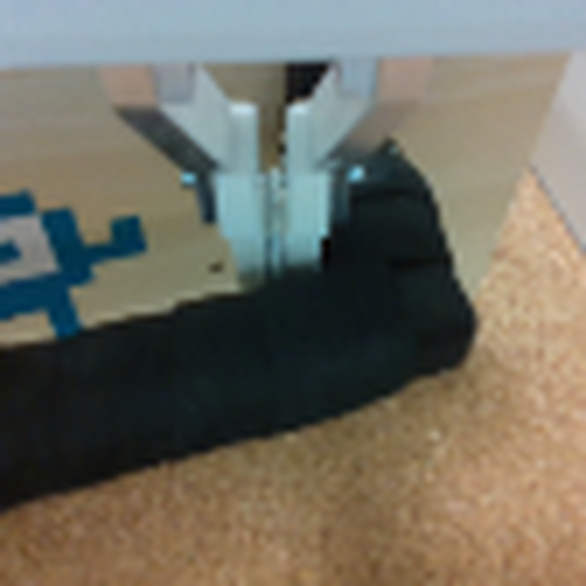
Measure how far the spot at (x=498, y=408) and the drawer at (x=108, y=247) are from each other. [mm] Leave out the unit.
185
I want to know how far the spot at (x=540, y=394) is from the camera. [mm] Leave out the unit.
302
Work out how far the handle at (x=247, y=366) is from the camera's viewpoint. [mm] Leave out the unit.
152
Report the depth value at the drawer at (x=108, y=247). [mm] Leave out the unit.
176
